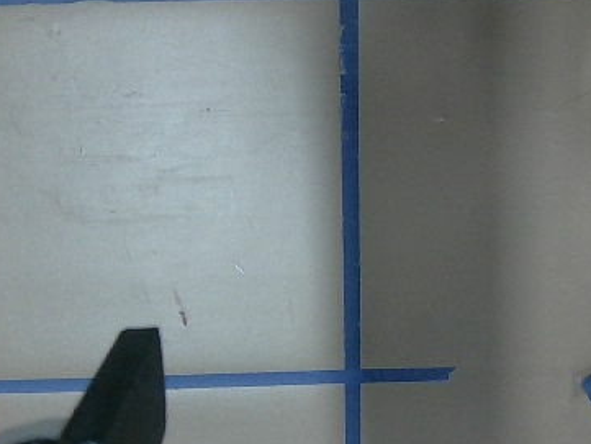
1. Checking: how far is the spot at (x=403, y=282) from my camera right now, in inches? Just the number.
17.8
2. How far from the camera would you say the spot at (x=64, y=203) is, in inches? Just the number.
17.3
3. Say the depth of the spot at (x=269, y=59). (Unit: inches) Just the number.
15.9
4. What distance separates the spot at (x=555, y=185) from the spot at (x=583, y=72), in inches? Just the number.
2.6
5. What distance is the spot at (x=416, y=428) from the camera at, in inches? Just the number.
19.4
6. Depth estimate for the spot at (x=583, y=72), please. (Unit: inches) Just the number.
15.8
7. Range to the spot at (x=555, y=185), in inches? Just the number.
16.8
